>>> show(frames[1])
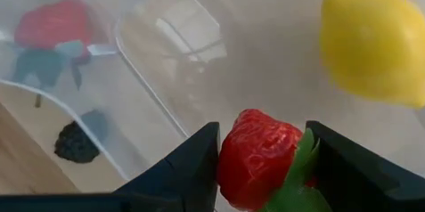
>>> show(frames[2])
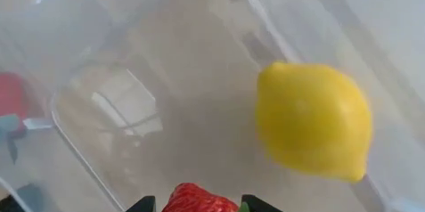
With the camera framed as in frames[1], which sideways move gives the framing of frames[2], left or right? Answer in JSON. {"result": "right"}
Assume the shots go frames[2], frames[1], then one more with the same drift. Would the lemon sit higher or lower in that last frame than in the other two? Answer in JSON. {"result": "higher"}
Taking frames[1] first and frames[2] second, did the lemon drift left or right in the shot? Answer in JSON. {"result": "left"}
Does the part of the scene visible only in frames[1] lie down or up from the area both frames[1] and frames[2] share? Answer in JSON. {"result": "down"}
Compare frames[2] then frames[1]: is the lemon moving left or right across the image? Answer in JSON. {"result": "right"}
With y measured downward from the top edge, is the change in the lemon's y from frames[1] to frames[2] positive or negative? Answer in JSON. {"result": "positive"}
